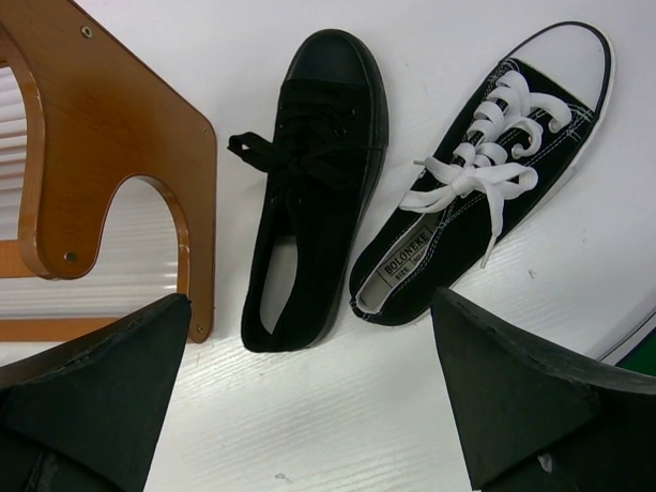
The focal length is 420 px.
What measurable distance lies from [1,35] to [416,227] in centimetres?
23.6

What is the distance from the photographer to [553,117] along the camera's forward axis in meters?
0.272

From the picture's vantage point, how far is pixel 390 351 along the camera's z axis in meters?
0.317

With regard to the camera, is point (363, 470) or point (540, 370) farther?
point (363, 470)

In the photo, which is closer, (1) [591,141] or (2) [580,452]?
(2) [580,452]

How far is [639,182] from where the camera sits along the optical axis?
29.7cm

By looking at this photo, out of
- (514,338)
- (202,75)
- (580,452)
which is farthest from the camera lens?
(202,75)

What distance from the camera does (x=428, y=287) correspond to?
11.17 inches

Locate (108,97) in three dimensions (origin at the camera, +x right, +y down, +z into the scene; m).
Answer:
(-0.128, -0.087, 0.244)

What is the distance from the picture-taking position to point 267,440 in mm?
327

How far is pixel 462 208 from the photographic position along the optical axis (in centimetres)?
26.6

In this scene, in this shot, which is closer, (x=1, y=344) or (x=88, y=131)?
(x=88, y=131)

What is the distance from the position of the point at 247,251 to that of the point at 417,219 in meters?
0.154

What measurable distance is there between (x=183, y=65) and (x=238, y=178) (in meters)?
0.133

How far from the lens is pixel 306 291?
29.1 centimetres

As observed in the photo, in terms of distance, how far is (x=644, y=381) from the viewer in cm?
7.0

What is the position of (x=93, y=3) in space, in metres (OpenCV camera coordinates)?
(-0.251, -0.259, 0.446)

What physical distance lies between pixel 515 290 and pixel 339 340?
0.134 meters

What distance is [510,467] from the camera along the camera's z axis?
8.8 centimetres

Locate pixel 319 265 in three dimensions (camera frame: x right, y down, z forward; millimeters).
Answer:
(-6, 14, 298)

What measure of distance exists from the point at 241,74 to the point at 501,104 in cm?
23.4

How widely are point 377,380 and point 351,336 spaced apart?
3.7 centimetres

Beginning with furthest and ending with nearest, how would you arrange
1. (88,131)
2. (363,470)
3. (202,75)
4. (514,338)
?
(202,75) > (363,470) > (88,131) > (514,338)
